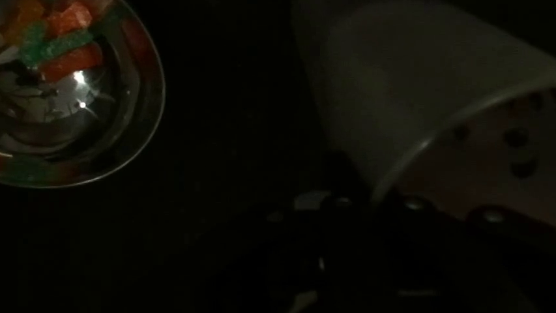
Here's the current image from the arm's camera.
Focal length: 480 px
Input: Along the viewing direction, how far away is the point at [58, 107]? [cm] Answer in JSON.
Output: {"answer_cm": 24.2}
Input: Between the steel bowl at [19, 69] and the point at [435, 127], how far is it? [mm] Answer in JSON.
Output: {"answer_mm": 209}
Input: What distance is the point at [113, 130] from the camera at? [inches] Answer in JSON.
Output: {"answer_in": 9.6}
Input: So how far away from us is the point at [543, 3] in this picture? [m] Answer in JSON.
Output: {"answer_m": 0.307}
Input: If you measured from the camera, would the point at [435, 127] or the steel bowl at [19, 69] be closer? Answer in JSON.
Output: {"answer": "point at [435, 127]"}
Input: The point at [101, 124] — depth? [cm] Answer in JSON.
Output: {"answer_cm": 24.4}
